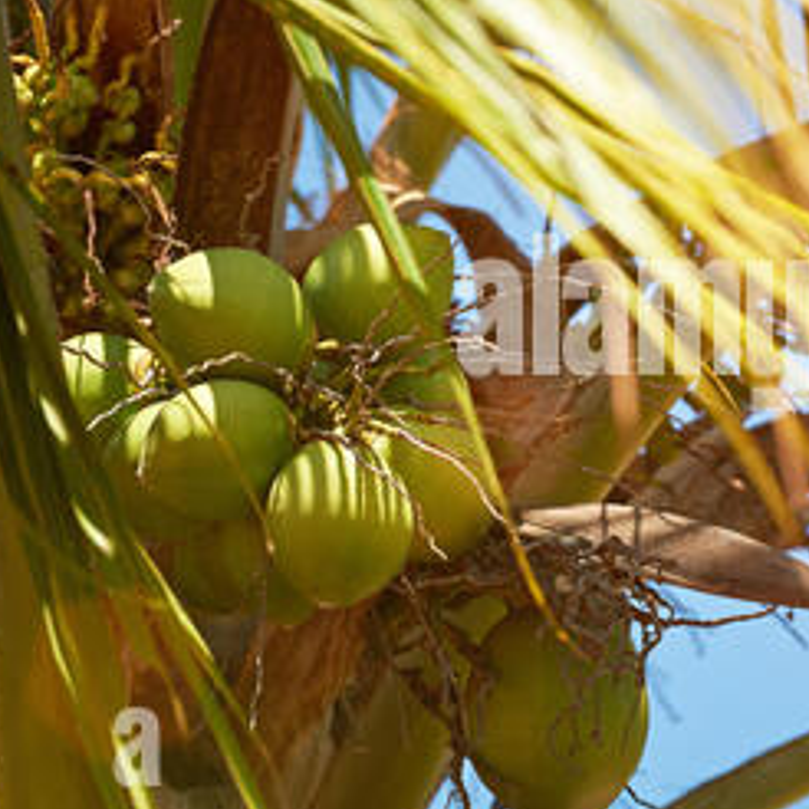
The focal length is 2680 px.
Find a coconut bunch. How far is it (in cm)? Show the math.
Pixel: (346, 494)
Edge pixels: (156, 277), (623, 784)
Span in pixels = √((623 - 156)² + (784 - 277)²) = 689 px
Actual span ≈ 66.3 cm
Distance = focal length · actual span / span in pixels = 2680 · 66.3 / 689 = 257.9 cm
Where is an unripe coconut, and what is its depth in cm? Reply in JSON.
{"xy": [557, 721], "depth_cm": 272.0}
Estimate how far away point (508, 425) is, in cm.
296.7
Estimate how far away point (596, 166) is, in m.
1.84
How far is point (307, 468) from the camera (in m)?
2.49
